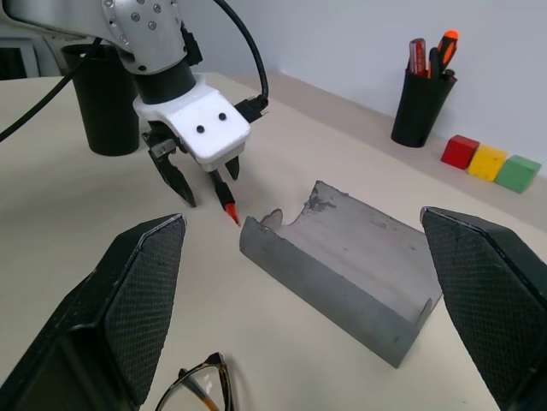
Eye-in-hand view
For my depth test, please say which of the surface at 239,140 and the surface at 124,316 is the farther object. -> The surface at 239,140
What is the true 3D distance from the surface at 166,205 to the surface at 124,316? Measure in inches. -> 11.5 inches
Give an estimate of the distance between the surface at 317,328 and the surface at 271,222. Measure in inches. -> 4.1 inches
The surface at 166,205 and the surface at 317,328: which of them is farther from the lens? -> The surface at 166,205
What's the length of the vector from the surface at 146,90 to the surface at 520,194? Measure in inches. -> 20.6 inches
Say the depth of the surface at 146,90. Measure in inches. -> 10.6 inches
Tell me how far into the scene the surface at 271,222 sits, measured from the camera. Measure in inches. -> 12.3 inches
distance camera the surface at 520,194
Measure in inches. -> 19.4 inches
